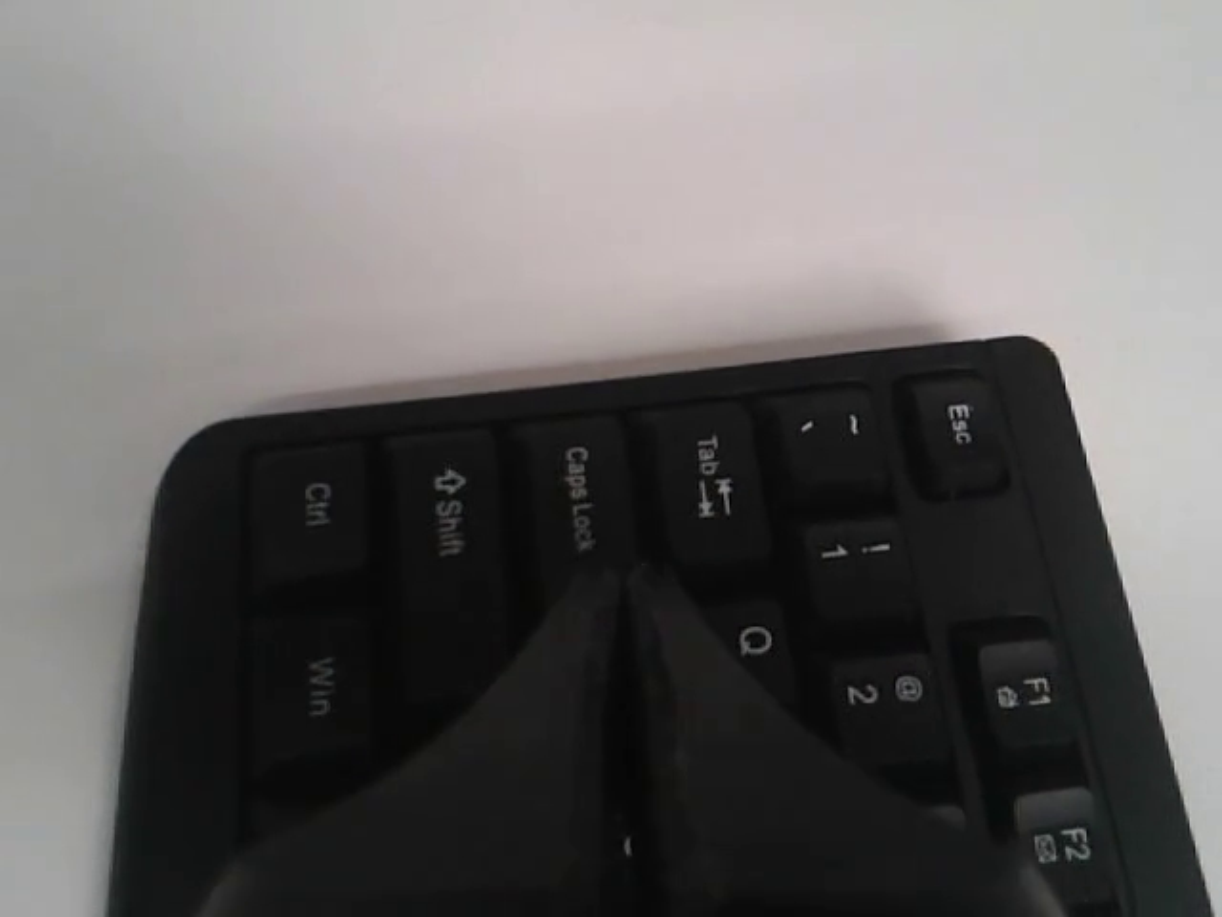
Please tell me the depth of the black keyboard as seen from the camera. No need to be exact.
About 14 centimetres
